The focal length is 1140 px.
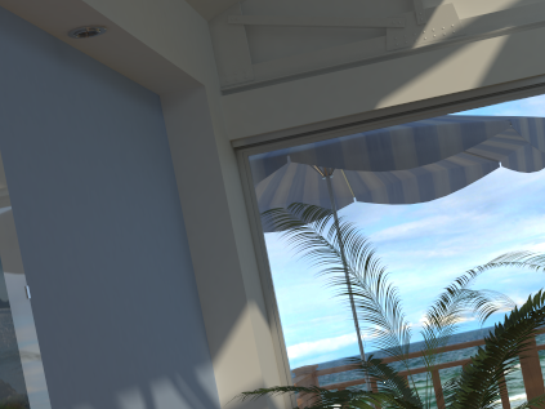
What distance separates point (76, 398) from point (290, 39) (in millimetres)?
2508

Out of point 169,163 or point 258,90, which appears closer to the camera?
point 169,163

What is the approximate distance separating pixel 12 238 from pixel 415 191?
99.4 inches

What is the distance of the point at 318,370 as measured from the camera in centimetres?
521

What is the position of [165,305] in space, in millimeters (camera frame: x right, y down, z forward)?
(-402, 382, 4356)

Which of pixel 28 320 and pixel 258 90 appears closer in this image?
pixel 28 320

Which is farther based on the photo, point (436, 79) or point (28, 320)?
point (436, 79)

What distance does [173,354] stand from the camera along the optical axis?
4.31 m

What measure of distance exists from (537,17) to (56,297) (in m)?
2.75

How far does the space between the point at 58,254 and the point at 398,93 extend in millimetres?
2191

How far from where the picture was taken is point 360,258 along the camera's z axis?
17.1ft

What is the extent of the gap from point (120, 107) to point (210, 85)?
80cm

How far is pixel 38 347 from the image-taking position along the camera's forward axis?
3.04 m

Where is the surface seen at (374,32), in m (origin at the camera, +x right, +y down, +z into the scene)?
(0.46, -0.77, 5.23)

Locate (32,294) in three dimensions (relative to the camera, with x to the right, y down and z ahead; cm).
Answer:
(-64, 24, 311)

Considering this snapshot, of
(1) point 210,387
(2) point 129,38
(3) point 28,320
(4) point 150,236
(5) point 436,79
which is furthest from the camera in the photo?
(5) point 436,79

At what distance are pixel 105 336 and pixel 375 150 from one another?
2.01 m

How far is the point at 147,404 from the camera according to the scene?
12.7 feet

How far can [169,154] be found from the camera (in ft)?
16.1

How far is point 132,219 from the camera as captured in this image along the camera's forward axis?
4.17m

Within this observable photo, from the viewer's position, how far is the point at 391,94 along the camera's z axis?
510 centimetres

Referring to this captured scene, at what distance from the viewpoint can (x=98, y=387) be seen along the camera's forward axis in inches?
135

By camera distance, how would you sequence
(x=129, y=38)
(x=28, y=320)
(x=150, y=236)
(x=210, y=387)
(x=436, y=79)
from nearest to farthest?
(x=28, y=320)
(x=129, y=38)
(x=150, y=236)
(x=210, y=387)
(x=436, y=79)
